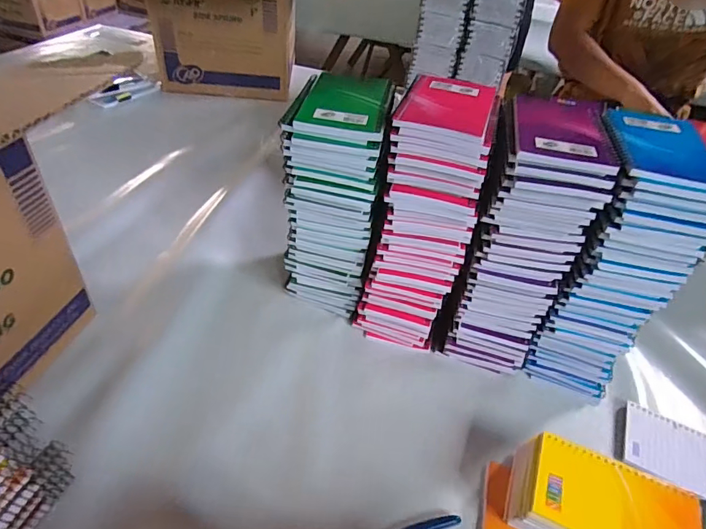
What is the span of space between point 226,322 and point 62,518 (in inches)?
9.56

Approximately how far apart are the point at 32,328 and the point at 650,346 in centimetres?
76.2

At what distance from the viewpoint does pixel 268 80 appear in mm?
1048

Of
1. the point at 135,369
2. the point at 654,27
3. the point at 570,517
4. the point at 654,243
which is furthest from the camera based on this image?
the point at 654,27

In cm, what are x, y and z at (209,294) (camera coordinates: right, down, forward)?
(-18.7, 3.9, 58.7)

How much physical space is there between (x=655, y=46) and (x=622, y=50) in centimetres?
6.5

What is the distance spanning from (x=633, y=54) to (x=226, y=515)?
1.231m

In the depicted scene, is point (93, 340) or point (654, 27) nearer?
point (93, 340)

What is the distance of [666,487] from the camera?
392 mm

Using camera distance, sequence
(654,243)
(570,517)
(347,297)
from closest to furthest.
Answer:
(570,517)
(654,243)
(347,297)

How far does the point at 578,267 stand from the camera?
1.480ft

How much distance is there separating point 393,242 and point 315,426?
214mm

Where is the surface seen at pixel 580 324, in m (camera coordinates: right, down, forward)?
(0.251, 0.067, 0.497)

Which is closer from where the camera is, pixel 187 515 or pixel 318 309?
pixel 187 515

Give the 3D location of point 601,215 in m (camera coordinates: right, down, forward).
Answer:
(0.228, -0.045, 0.413)

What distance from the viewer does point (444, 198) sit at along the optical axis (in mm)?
430

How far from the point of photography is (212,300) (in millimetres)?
579

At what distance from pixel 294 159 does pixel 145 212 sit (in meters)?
0.413

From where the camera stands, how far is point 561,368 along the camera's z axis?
53.2 cm

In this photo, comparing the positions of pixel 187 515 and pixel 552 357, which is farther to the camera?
pixel 552 357

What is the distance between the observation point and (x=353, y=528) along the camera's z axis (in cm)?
40.9

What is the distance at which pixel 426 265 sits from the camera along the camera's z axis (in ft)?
1.598

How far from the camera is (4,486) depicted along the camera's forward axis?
339 millimetres
